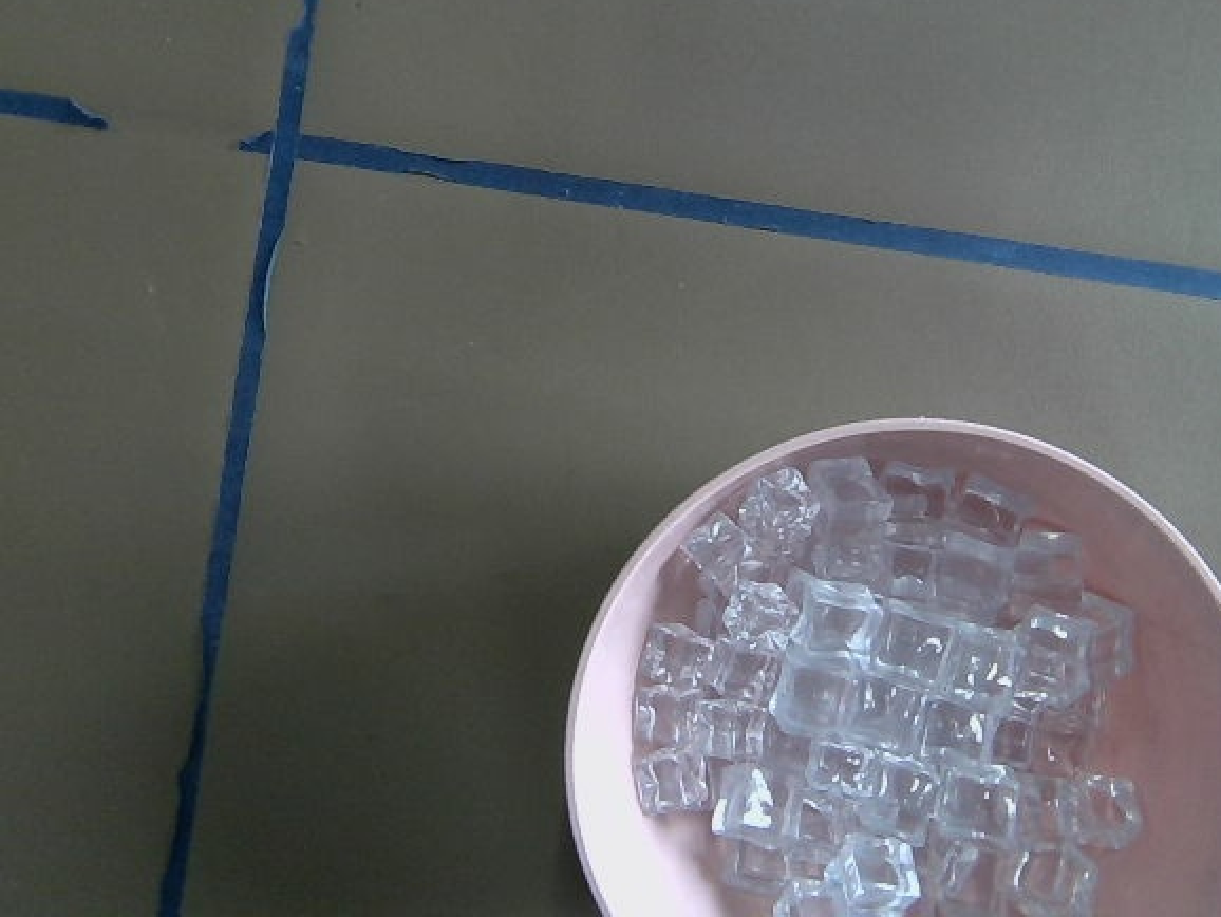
The breadth of the ice near 668,778 is about 24 mm.
The vector from the ice near 668,778 to the pink bowl near 1190,727 has a length of 168 mm.
